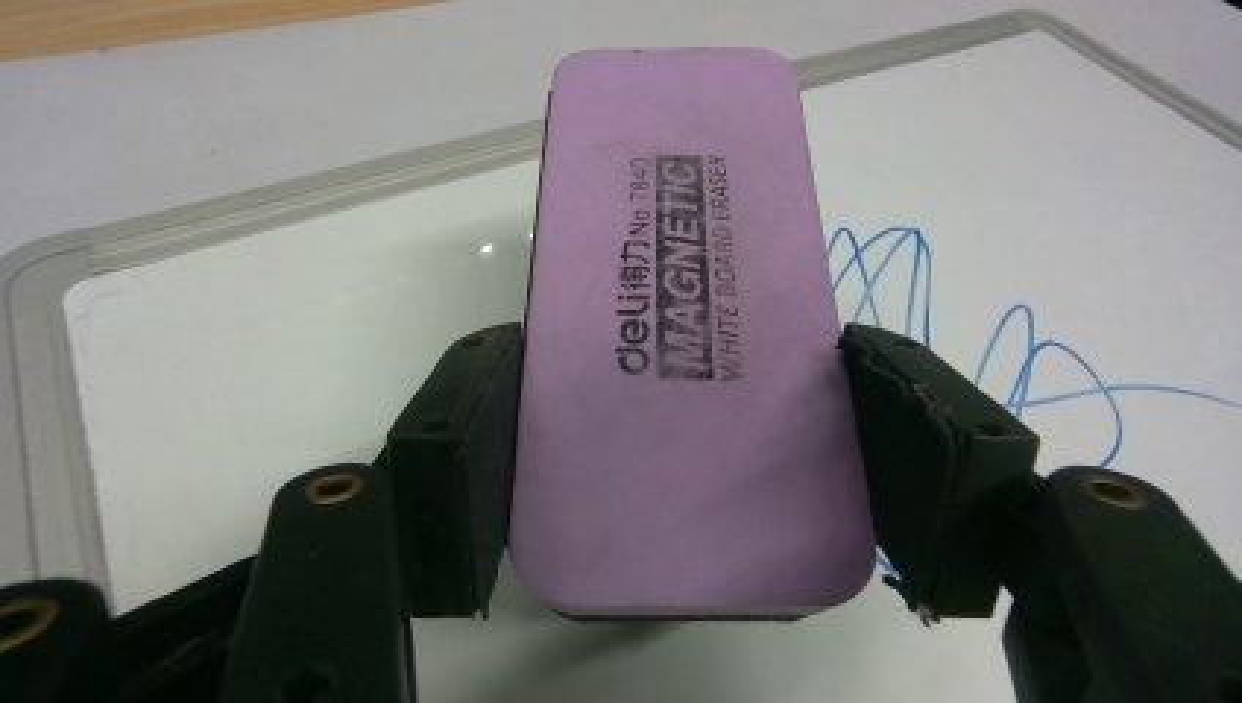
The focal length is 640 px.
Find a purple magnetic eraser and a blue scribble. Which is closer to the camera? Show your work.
Purple magnetic eraser: at (692, 516), depth ≈ 8.1 cm
Blue scribble: at (897, 244), depth ≈ 20.9 cm
Depths: 8.1 < 20.9
Closer: purple magnetic eraser
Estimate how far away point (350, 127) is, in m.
0.224
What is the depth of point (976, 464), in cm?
6.7
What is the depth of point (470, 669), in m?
0.121
